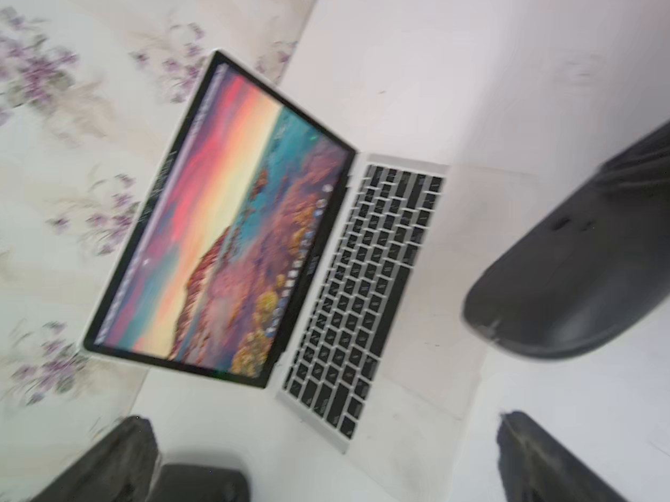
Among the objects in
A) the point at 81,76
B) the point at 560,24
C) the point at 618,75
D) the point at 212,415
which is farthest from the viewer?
the point at 212,415

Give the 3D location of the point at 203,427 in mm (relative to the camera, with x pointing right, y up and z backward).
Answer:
(-174, -217, -487)

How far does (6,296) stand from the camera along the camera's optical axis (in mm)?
426

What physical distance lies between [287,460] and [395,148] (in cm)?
36.0

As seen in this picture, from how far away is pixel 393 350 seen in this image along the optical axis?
37.8cm

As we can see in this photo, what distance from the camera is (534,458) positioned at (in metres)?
0.083

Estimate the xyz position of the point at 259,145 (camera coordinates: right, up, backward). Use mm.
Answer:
(-81, 105, -376)

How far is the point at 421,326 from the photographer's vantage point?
0.370m

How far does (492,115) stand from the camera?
0.393 m

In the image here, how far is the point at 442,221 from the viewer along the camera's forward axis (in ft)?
1.265

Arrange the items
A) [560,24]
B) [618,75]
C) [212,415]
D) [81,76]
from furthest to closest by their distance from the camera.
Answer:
[212,415] > [81,76] > [560,24] > [618,75]

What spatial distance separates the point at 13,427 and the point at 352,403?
45.8cm

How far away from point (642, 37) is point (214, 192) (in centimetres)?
43.6

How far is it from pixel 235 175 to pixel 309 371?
22.0 centimetres

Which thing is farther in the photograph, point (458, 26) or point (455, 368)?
point (458, 26)

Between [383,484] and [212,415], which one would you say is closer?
[383,484]

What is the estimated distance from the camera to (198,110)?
33.4 cm

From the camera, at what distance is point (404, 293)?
1.268 feet

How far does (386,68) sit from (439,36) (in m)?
0.076

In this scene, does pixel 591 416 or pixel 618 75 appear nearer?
pixel 591 416

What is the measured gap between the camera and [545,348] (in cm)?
13.1

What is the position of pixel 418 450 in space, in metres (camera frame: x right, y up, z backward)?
(0.077, -0.171, -0.346)

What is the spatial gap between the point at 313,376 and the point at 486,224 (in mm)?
241
